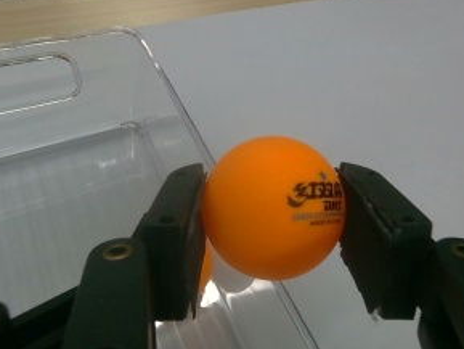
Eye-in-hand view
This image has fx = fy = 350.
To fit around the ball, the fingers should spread 3 centimetres.
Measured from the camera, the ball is 7 centimetres away.
